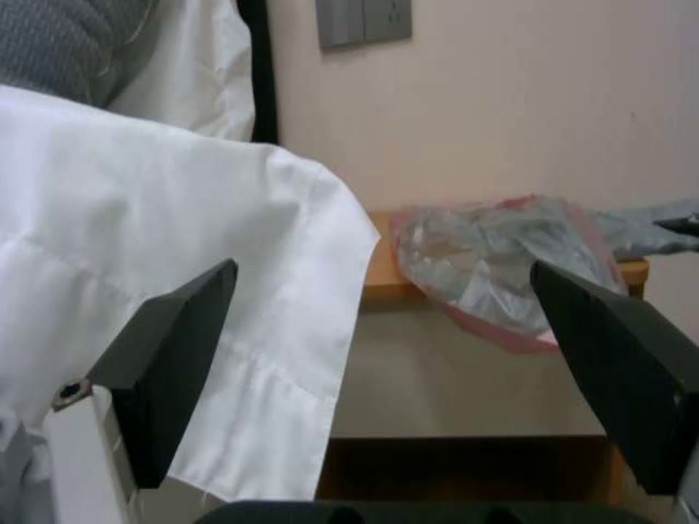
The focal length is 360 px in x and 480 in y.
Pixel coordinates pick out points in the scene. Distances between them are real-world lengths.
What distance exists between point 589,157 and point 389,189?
14.55 inches

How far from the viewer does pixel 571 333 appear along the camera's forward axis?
0.10 m

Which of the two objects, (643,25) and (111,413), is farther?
(643,25)

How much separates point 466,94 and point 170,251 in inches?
24.81

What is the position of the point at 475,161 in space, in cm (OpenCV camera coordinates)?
(23.8, -14.3, 67.7)

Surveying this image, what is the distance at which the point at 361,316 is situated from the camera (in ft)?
1.33

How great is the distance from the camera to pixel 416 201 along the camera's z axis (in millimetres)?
702

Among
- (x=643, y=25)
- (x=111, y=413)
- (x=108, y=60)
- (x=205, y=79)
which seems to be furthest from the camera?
(x=643, y=25)

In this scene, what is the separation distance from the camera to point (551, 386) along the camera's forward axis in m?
0.40

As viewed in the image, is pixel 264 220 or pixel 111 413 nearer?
pixel 111 413

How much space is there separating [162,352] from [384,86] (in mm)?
655

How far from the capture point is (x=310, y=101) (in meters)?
0.69

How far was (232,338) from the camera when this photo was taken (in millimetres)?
151

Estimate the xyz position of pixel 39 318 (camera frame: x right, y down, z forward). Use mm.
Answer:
(-108, 15, 122)

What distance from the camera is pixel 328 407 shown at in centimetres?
14.3

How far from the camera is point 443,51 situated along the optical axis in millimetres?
644

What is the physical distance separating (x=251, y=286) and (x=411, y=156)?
580 millimetres

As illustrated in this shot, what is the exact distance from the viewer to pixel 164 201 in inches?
5.61

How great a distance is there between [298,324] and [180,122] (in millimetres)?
424

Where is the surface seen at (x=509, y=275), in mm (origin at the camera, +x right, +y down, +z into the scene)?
(153, 10, 342)

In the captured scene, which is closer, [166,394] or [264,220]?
[166,394]

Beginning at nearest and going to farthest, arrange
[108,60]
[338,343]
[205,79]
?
1. [338,343]
2. [108,60]
3. [205,79]

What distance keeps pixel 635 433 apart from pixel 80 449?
11.1 centimetres
